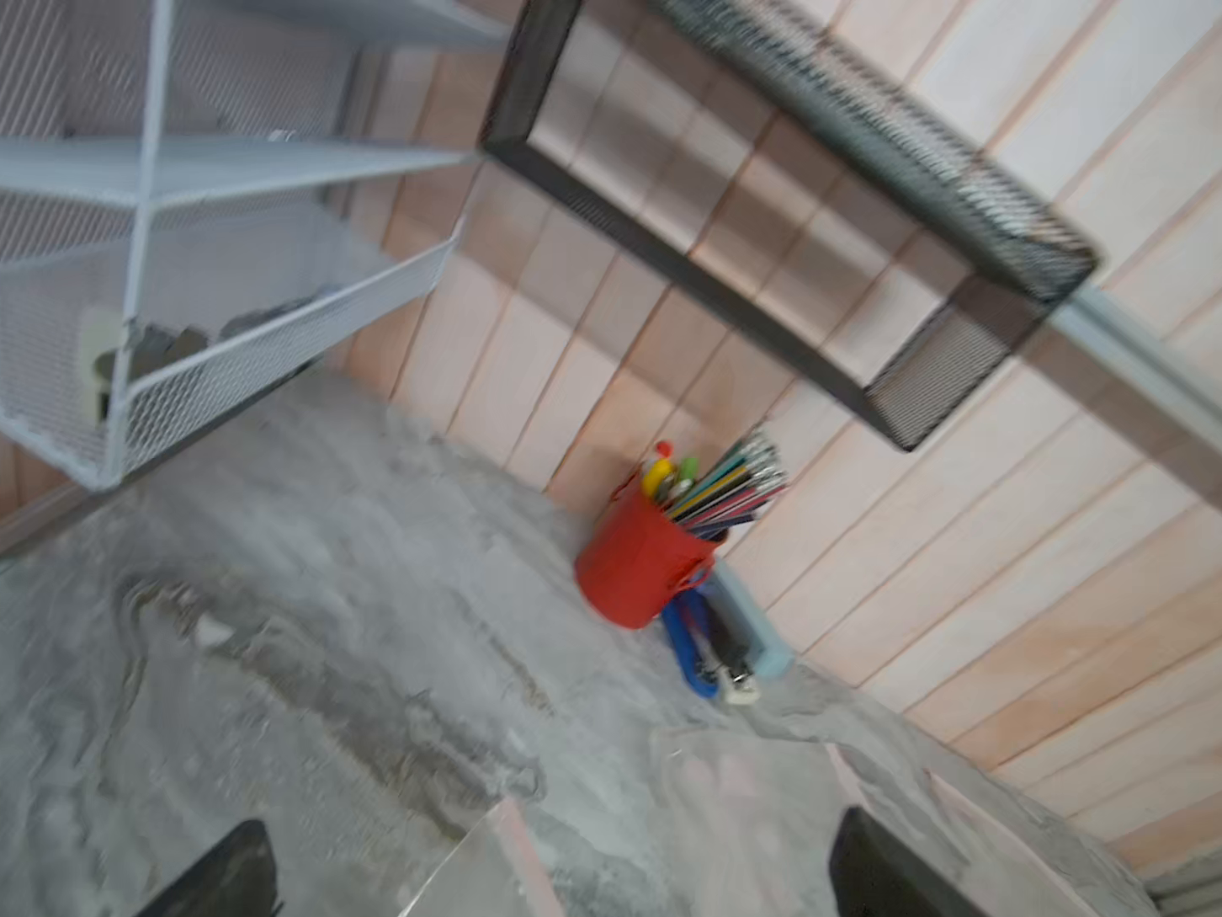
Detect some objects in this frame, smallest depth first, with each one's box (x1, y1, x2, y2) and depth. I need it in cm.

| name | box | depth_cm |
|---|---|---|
| small white object | [194, 613, 235, 649] | 32.2 |
| red pencil cup | [575, 478, 719, 629] | 45.2 |
| light blue plastic object | [699, 561, 795, 679] | 47.2 |
| small white object | [719, 670, 761, 706] | 48.9 |

